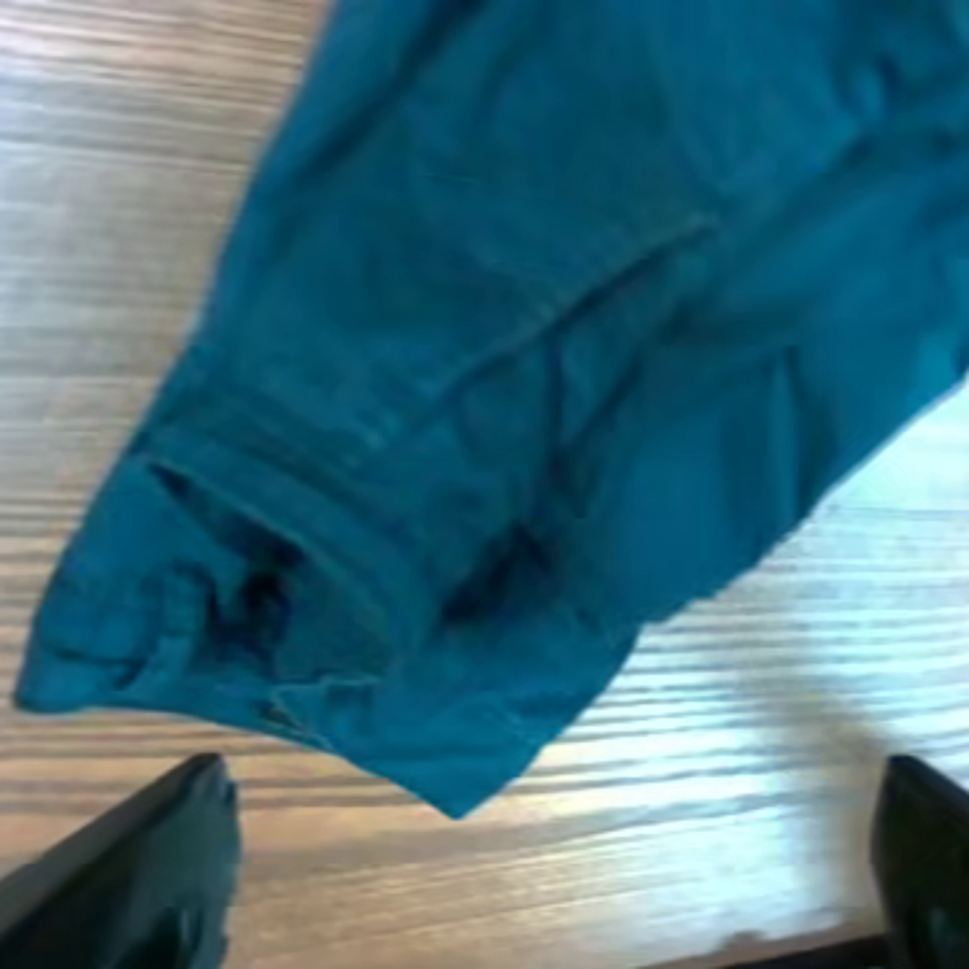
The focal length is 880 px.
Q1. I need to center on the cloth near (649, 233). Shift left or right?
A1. My answer: right.

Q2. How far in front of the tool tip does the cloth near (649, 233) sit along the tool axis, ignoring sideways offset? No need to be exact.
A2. The cloth near (649, 233): 0.23 meters.

